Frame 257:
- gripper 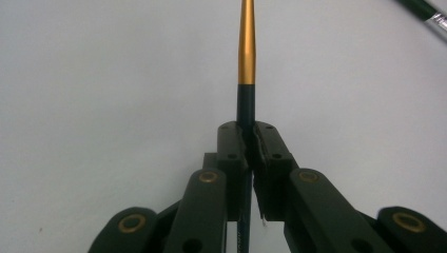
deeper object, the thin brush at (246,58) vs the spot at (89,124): The spot at (89,124)
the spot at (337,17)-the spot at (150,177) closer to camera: The spot at (150,177)
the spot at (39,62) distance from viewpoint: 13.1 cm
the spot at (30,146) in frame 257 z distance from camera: 12.5 cm
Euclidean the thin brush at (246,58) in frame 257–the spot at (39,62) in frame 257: 12.2 cm
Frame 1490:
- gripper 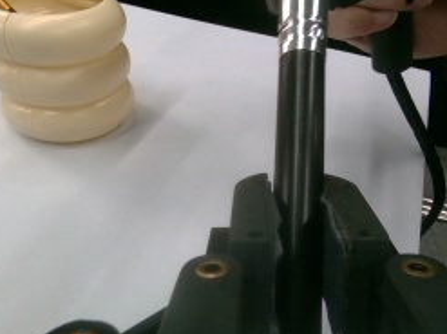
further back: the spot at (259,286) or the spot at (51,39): The spot at (51,39)
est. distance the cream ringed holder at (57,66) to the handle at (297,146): 24.3 cm
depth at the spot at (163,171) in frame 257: 14.0 cm
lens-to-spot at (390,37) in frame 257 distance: 19.9 cm
